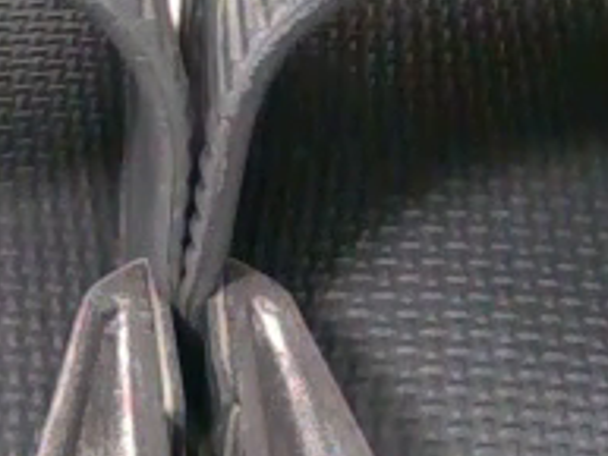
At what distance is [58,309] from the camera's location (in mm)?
127

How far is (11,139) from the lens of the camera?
0.14 metres

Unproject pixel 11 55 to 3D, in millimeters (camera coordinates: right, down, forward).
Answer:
(-42, -25, 147)

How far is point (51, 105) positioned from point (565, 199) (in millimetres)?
71

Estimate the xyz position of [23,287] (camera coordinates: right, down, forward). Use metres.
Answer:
(-0.036, 0.007, 0.129)

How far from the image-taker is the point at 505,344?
0.13m

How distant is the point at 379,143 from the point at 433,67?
0.050ft

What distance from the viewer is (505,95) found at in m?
0.15

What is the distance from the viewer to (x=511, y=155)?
151 mm

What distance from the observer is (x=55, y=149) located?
5.48 inches

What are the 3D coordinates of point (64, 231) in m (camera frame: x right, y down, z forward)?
(-0.032, 0.000, 0.133)

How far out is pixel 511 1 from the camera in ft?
0.53

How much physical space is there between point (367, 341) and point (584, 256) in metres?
0.03

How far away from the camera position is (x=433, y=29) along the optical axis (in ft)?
0.52

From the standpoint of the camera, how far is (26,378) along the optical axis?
122 millimetres
